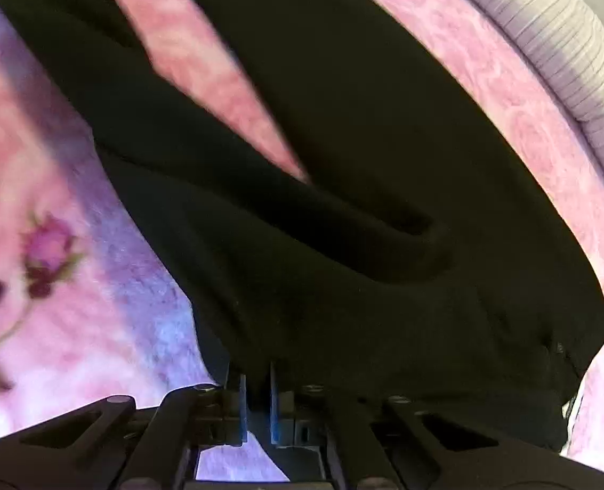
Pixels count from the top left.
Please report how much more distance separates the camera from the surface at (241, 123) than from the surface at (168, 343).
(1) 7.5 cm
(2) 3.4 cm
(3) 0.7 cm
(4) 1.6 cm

1

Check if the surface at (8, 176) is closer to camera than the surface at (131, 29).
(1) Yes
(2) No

1

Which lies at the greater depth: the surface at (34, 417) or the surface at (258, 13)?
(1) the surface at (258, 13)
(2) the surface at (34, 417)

1

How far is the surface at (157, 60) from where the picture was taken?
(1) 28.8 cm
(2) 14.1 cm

1

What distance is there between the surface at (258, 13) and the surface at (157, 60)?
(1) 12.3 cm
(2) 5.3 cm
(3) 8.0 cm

1

